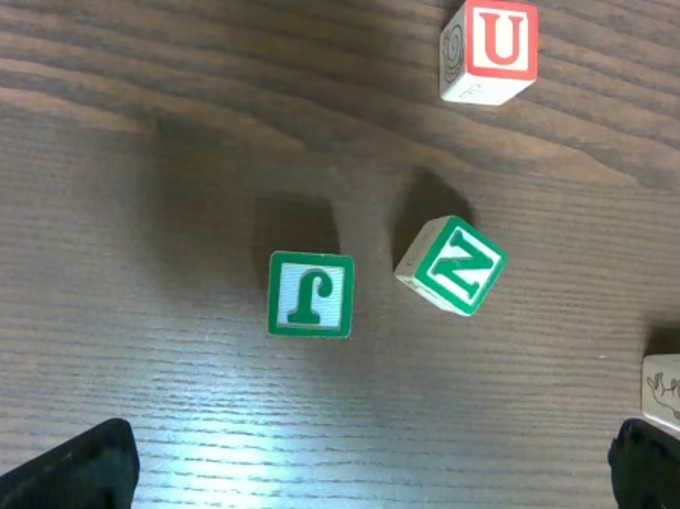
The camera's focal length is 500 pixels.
(1) How far ahead along the tool axis is the green block seen at x=312, y=278 from the TCP?
1. 19 centimeters
2. 9 centimeters
3. 6 centimeters
4. 13 centimeters
Solution: 2
(2) Tell me the sideways distance I'd have to cover to line up with the green block seen at x=312, y=278. A rough figure will do.
Solution: left by 2 centimeters
